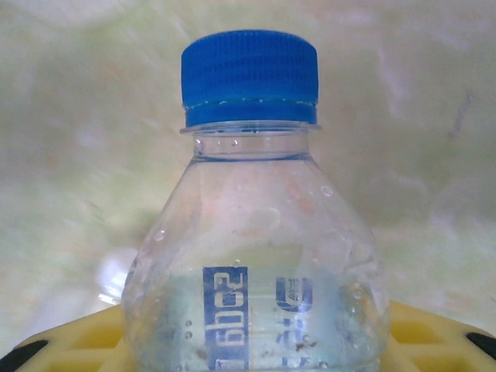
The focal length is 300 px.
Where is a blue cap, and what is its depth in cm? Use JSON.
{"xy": [243, 74], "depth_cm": 6.7}
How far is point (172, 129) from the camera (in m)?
0.219
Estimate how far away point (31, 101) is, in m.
0.274
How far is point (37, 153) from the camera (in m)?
0.266
